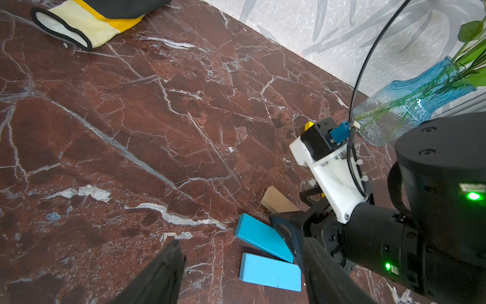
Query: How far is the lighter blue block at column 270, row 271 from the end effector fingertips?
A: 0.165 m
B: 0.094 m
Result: A: 0.165 m
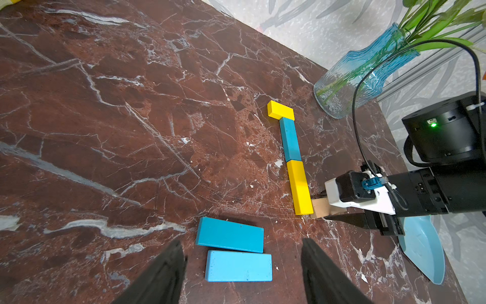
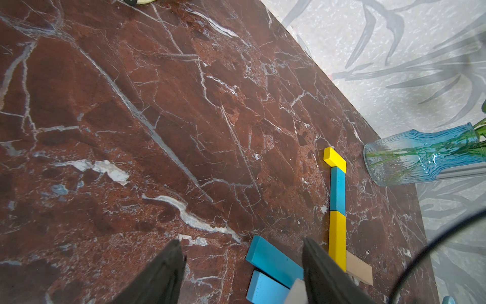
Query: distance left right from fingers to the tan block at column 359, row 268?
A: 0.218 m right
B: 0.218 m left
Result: A: 0.218 m right
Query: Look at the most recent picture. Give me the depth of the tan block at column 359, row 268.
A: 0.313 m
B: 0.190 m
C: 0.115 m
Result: A: 0.313 m
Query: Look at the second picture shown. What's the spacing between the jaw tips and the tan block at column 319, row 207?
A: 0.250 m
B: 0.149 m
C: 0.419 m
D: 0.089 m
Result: A: 0.250 m
